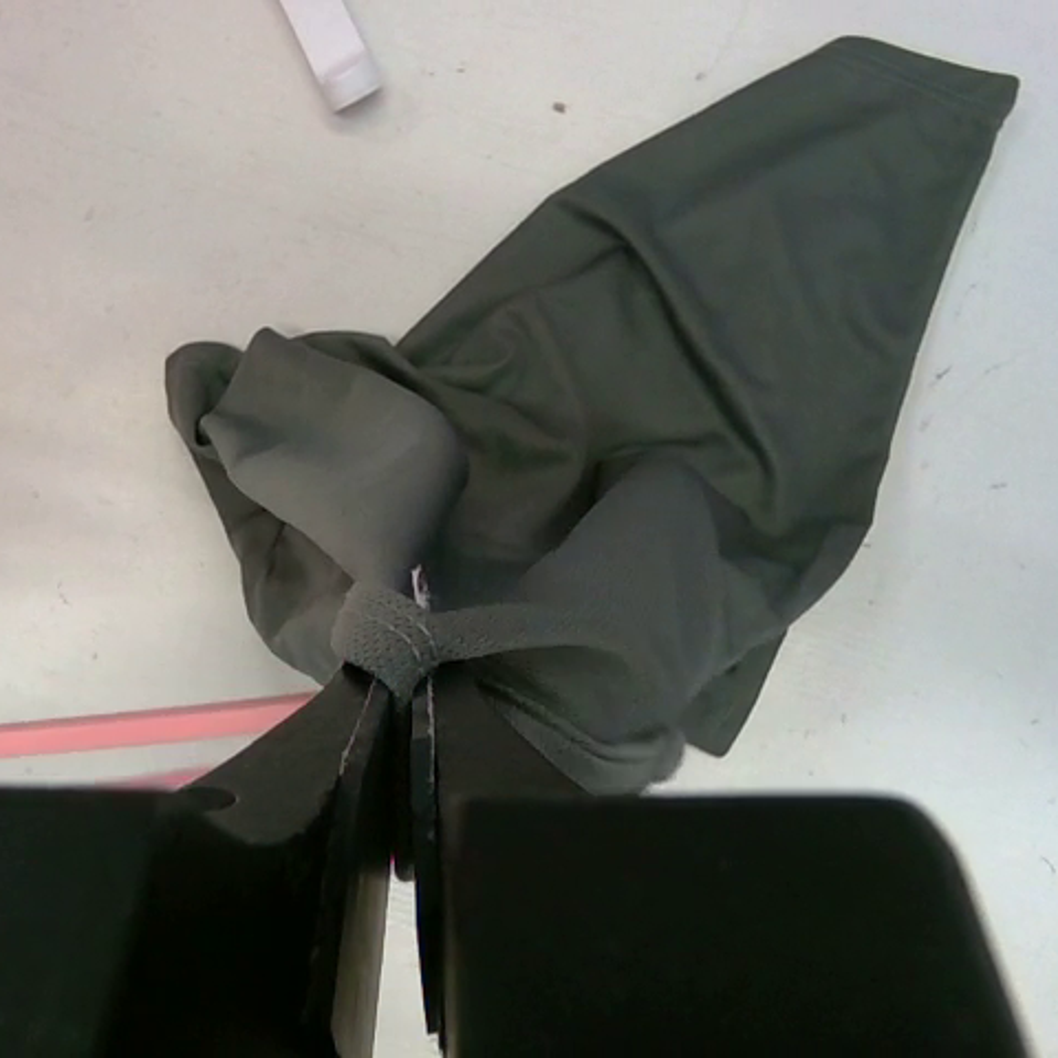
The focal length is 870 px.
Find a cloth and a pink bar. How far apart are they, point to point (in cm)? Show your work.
Cloth: at (620, 450), depth: about 41.3 cm
Pink bar: at (223, 717), depth: about 42.6 cm
Difference in the image plane: about 23.3 cm
Depth difference = 42.6 - 41.3 = 1.3 cm
Distance = sqrt(difference in the image plane^2 + depth difference^2) = sqrt(23.3^2 + 1.3^2) = 23.3 cm
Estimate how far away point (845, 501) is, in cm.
41.3
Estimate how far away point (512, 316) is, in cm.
41.8
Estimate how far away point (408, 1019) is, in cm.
7.7
